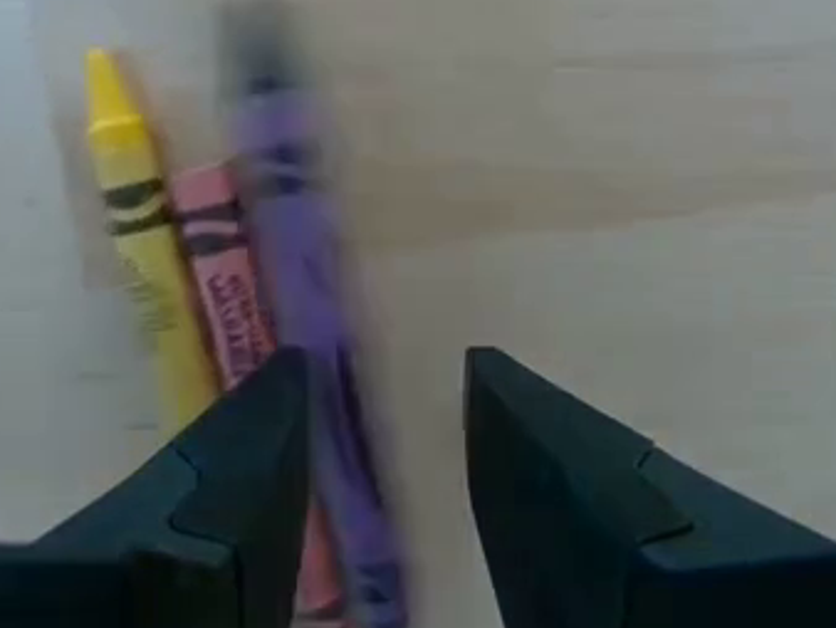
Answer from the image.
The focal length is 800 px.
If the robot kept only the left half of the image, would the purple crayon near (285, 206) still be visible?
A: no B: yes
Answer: B
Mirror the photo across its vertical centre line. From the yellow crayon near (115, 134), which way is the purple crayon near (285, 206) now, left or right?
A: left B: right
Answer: A
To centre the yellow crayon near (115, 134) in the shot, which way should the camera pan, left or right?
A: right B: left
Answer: B
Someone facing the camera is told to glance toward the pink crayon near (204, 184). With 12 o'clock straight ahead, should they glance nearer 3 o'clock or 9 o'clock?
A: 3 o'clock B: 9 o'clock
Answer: A
